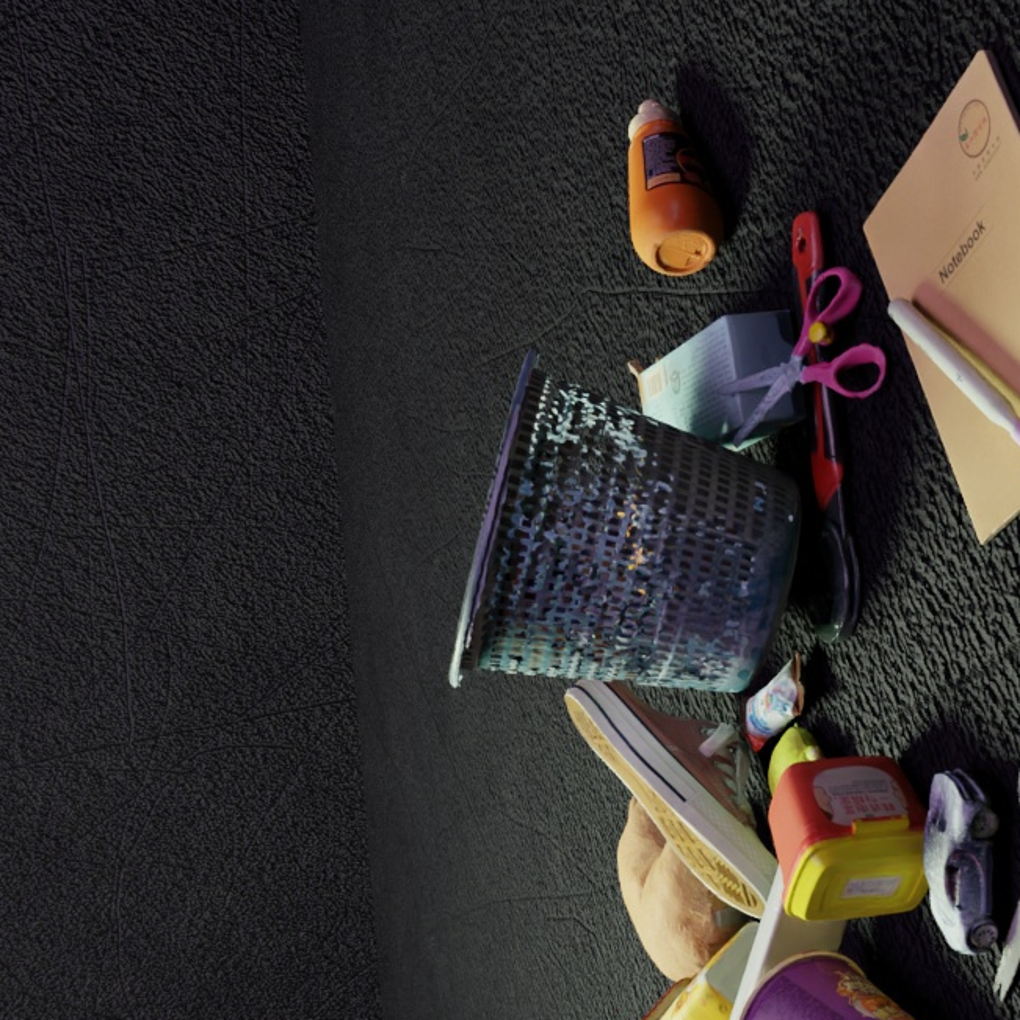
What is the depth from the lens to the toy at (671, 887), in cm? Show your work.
Edges: (627, 805), (739, 928)
Actual span parallel to the image plane ~ 13.5 cm
Span in pixels = sqrt((739 - 627)**2 + (928 - 805)**2) = 166 px
Focal length ~ 1440 px
Depth = focal length * actual span / span in pixels = 1440 * 13.5 / 166 = 117.1 cm
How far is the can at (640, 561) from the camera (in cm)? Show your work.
Edges: (650, 501), (655, 685)
Actual span parallel to the image plane ~ 14.4 cm
Span in pixels = sqrt((655 - 650)**2 + (685 - 501)**2) = 184 px
Depth = focal length * actual span / span in pixels = 1440 * 14.4 / 184 = 112.7 cm
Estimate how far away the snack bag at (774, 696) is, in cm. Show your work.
Edges: (799, 652), (752, 750)
Actual span parallel to the image plane ~ 7.6 cm
Span in pixels = sqrt((799 - 752)**2 + (750 - 652)**2) = 109 px
Depth = focal length * actual span / span in pixels = 1440 * 7.6 / 109 = 100.4 cm
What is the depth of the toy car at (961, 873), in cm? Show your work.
Edges: (960, 769), (960, 954)
Actual span parallel to the image plane ~ 10.1 cm
Span in pixels = 954 - 769 = 185 px
Depth = focal length * actual span / span in pixels = 1440 * 10.1 / 185 = 78.6 cm
